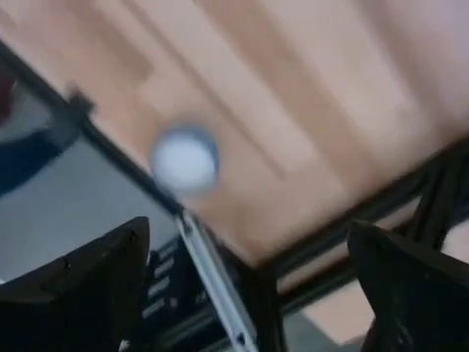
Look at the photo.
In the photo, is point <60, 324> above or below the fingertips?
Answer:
below
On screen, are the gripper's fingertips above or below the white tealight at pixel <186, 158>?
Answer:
below
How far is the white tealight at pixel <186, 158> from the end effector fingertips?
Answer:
170mm
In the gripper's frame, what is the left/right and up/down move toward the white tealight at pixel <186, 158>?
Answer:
left 40mm, down 24mm
